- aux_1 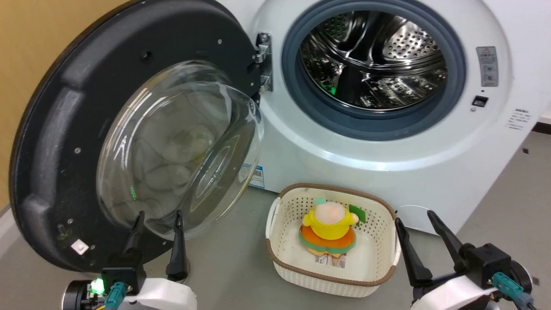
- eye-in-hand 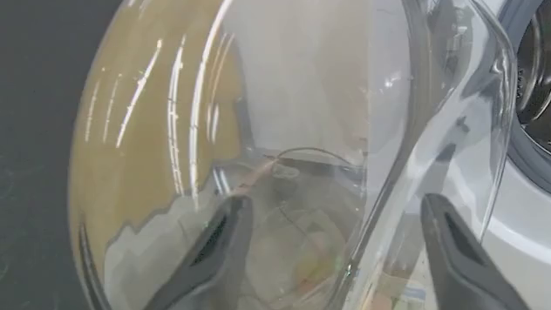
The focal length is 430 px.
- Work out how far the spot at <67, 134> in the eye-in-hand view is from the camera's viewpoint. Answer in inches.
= 6.9
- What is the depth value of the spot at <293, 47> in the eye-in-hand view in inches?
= 7.9
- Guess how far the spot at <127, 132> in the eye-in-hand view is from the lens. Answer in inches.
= 7.2
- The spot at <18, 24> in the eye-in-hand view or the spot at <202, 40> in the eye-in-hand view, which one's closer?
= spot at <18, 24> in the eye-in-hand view
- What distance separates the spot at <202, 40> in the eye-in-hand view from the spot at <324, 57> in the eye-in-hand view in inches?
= 2.2
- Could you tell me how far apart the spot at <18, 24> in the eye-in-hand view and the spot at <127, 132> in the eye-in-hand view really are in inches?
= 2.0
